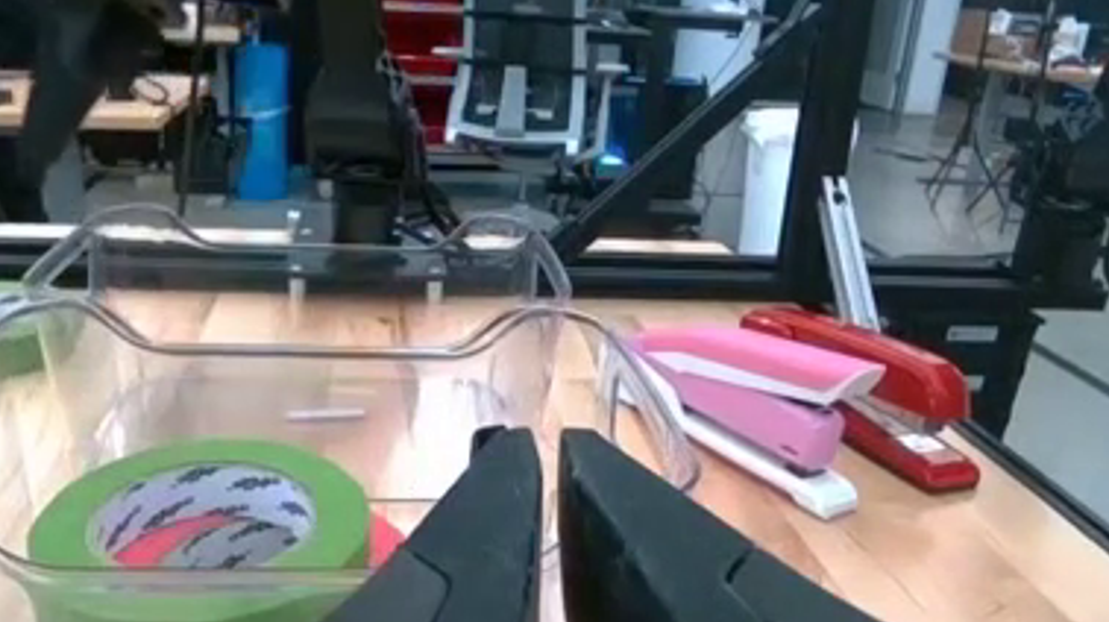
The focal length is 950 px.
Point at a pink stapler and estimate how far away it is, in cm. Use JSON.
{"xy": [761, 388], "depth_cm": 49.3}
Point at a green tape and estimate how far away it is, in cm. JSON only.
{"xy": [265, 482], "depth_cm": 37.8}
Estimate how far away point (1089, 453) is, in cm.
240.4
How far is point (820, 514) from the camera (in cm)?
47.0
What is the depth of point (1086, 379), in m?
2.833
